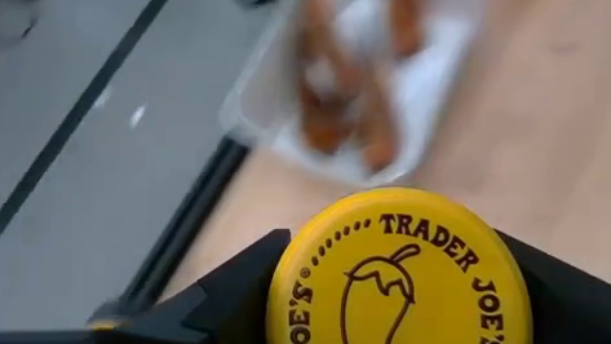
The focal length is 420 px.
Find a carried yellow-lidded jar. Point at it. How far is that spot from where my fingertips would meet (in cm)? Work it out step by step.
Where the fingertips would meet: at (383, 255), depth: about 11.0 cm
Carried yellow-lidded jar: at (399, 307), depth: about 7.4 cm
Ahead = object depth - fingertip depth = 7.4 - 11.0 = -3.6 cm
Right of the fingertips: about 0.0 cm
Down from the fingertips: about 0.3 cm
Total distance = sqrt(ahead^2 + right^2 + down^2) = sqrt((-3.6)^2 + 0.0^2 + 0.3^2) = 3.6 cm
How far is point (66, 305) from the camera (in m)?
1.273
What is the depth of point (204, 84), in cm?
141.8
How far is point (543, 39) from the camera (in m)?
0.358
